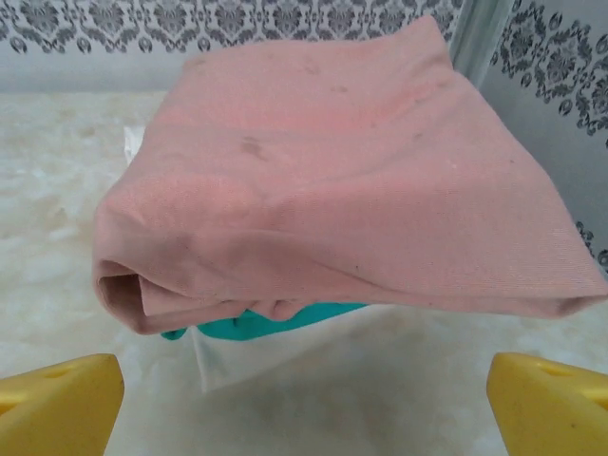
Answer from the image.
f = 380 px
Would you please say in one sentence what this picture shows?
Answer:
A salmon-pink piece of fabric lies on top of teal and white fabric on a pale mottled surface, with yellow gripper fingers at the lower corners and a damask-style pattern behind.
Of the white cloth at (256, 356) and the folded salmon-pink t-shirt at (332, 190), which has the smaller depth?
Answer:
The folded salmon-pink t-shirt.
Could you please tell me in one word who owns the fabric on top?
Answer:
Unknown
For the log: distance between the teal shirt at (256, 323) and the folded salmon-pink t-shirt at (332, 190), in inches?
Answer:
2.8 in.
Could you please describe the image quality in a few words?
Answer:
Slightly soft and grainy
